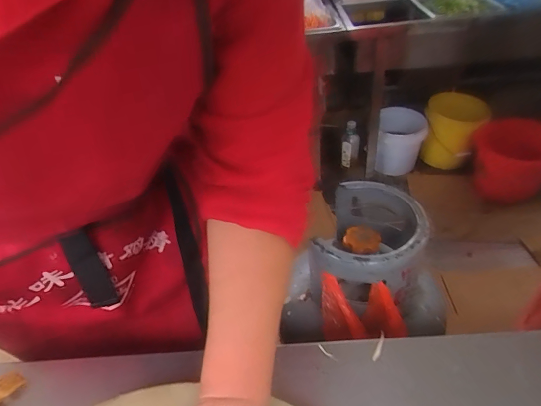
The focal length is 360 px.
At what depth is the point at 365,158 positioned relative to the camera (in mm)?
1692

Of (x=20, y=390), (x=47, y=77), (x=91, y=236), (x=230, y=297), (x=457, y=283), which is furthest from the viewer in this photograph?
(x=457, y=283)

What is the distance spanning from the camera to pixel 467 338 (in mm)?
400

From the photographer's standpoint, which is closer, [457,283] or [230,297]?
[230,297]

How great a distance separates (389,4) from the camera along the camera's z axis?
5.197 feet

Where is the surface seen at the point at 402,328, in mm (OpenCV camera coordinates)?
(198, 189, 542)

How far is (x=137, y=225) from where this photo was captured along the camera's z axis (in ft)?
1.311

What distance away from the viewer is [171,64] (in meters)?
0.192

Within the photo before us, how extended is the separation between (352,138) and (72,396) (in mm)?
1527

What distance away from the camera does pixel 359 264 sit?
500 millimetres

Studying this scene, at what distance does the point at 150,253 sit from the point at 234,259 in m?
0.188

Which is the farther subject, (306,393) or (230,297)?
(306,393)

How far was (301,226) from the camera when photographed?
31.8 cm

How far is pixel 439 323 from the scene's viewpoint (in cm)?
60.9

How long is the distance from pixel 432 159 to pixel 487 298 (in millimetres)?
649

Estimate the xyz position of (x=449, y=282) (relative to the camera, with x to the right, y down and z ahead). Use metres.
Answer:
(0.687, 0.306, 1.383)

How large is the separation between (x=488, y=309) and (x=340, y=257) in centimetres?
107.4

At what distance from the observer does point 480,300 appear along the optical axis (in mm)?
1296

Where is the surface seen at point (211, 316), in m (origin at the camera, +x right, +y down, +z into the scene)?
(-0.053, 0.102, 0.322)

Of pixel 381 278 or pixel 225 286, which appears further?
pixel 381 278

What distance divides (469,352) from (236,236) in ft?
0.944

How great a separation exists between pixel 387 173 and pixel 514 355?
1.381 meters

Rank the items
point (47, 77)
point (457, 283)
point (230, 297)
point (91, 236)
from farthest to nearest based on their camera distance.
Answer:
point (457, 283)
point (91, 236)
point (230, 297)
point (47, 77)
